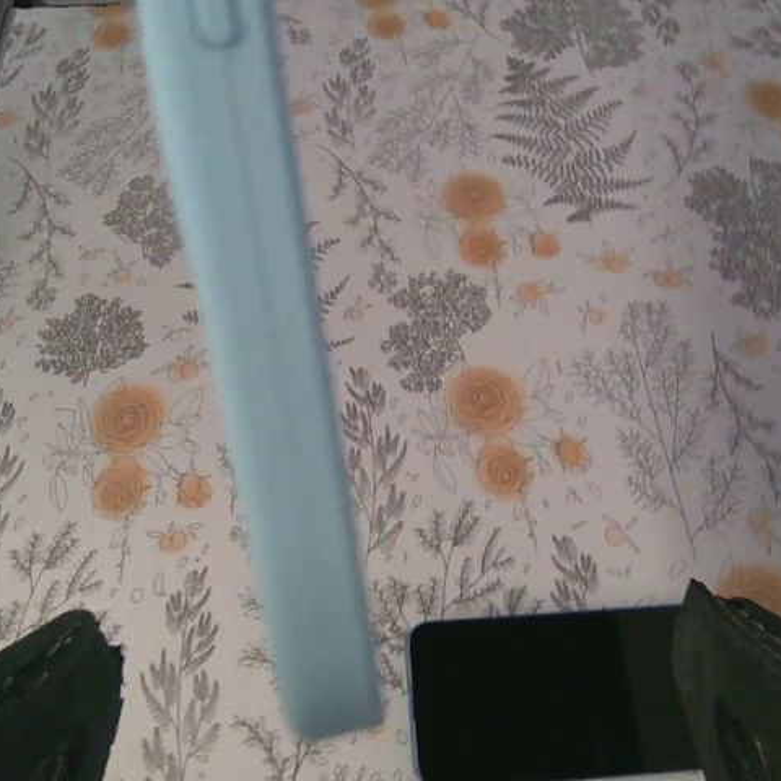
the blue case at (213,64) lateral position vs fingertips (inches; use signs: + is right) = -0.7
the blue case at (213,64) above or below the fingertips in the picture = above
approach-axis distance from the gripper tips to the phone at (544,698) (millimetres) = 156
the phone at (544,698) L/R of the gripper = right
